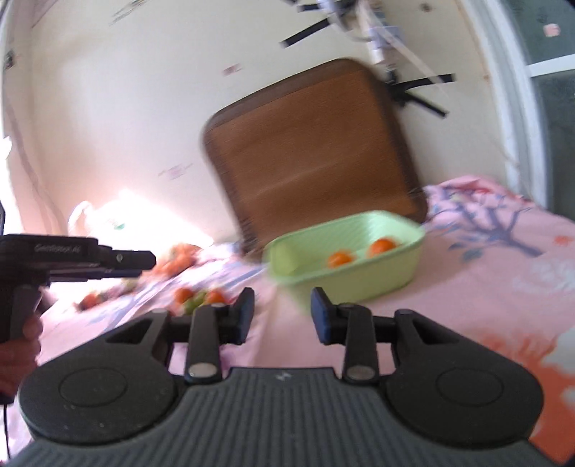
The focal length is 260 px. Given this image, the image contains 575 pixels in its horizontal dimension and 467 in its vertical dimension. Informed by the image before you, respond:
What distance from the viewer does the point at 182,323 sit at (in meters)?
0.087

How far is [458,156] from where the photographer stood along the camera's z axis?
0.450 m

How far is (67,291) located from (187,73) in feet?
1.826

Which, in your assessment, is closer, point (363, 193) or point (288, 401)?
point (288, 401)

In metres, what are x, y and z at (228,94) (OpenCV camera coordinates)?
(-0.107, -0.277, 0.492)

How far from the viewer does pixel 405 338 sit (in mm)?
67

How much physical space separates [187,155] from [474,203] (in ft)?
1.904

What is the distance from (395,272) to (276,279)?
4.63 inches

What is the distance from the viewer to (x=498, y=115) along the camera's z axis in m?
0.398

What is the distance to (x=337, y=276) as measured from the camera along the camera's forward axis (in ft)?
0.775

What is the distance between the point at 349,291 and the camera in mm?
248

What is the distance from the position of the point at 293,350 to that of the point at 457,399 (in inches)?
7.82

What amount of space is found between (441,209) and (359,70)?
0.296 metres

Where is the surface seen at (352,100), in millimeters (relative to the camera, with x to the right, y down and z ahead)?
(131, -238, 441)

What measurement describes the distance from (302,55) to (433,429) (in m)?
0.560

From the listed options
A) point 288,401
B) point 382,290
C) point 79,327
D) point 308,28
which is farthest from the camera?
point 308,28

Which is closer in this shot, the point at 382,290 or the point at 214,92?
the point at 382,290

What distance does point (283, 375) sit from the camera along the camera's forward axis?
5.3 cm

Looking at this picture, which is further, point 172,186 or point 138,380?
point 172,186

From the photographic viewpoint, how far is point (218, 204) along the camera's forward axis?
1.874 feet

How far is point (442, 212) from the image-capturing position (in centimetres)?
41.3

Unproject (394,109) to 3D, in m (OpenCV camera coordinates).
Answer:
(0.213, -0.227, 0.436)

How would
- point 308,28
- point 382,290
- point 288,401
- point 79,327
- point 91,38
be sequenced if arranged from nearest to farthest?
point 288,401 → point 382,290 → point 79,327 → point 308,28 → point 91,38
